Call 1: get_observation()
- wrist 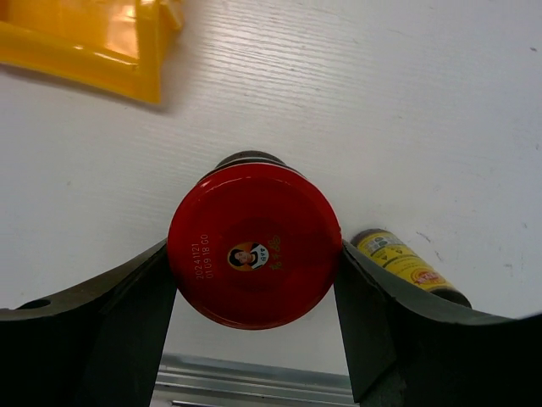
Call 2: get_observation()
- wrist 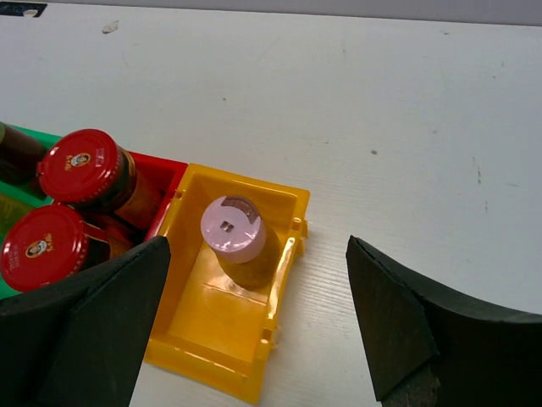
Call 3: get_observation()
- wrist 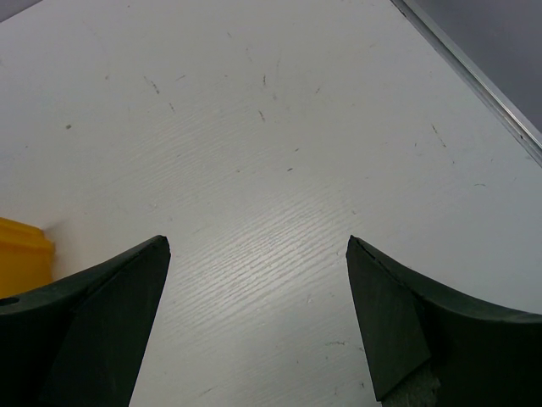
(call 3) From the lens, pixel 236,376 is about 279 millimetres away.
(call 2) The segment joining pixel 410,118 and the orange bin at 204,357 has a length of 340 millimetres.
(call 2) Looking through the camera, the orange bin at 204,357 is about 284 millimetres away.
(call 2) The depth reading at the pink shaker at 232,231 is 248 millimetres.
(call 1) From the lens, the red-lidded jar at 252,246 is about 120 millimetres away.
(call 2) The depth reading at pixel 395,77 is 415 millimetres.
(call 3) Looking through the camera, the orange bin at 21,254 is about 298 millimetres away.
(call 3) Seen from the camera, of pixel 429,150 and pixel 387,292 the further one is pixel 429,150.
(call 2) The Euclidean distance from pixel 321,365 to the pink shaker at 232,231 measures 158 millimetres.
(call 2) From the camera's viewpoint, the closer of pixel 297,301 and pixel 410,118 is pixel 297,301.
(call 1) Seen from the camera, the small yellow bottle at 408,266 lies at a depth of 205 millimetres.
